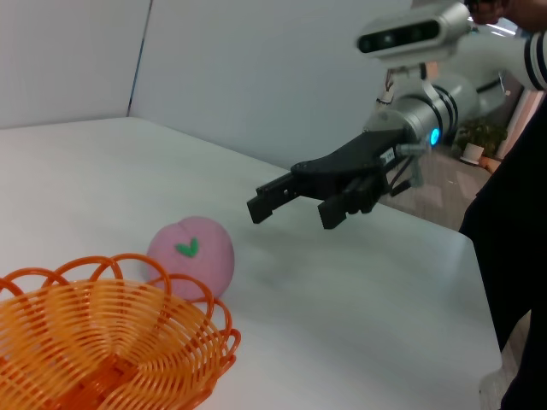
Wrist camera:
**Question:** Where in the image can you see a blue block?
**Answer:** I can't tell, because I don't see any blue block.

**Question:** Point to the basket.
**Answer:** 103,333

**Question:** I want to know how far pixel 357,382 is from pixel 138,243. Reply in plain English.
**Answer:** That's roughly 7.8 inches.

